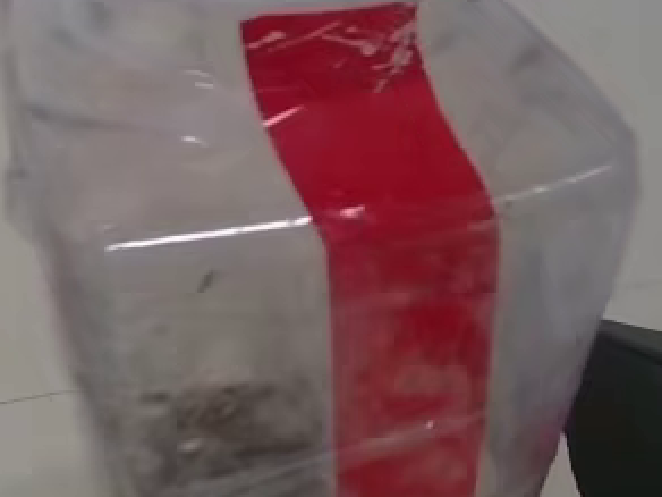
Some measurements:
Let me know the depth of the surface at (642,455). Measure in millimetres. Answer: 85 millimeters.
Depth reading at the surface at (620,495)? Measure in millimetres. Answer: 87 millimeters.
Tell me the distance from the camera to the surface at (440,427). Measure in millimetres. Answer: 83 millimeters.
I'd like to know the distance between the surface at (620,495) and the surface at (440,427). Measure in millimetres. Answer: 18 millimeters.
